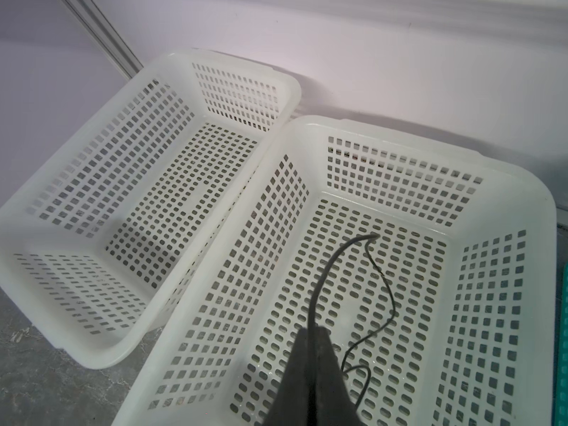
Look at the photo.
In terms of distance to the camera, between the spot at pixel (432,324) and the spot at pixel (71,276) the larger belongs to the spot at pixel (71,276).
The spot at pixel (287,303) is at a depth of 29.3 cm.
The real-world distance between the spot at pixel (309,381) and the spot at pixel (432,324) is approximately 24.8 cm.
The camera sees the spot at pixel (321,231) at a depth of 31.7 cm.
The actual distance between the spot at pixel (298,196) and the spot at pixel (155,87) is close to 28.6 cm.
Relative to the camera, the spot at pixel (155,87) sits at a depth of 39.5 cm.
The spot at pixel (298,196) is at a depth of 31.3 cm.
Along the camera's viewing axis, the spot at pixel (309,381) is 6.6 cm out.
